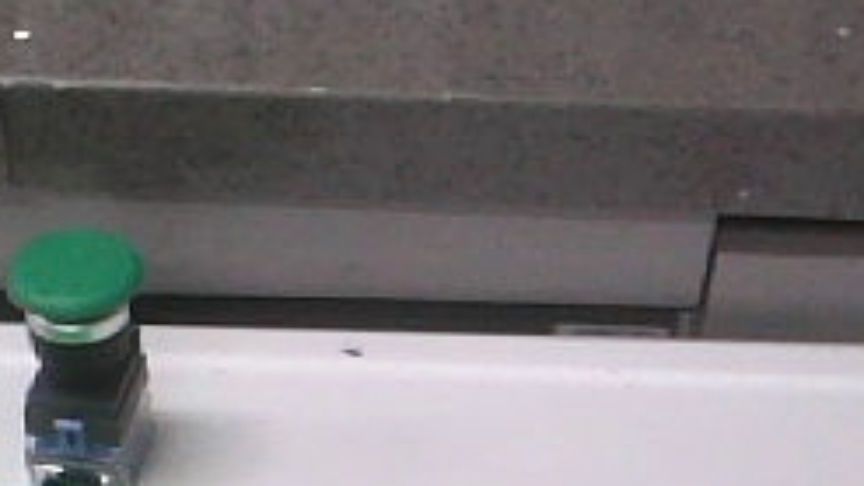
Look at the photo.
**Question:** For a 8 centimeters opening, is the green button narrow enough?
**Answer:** yes

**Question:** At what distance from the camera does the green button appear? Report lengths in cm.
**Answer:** approx. 47.9 centimeters

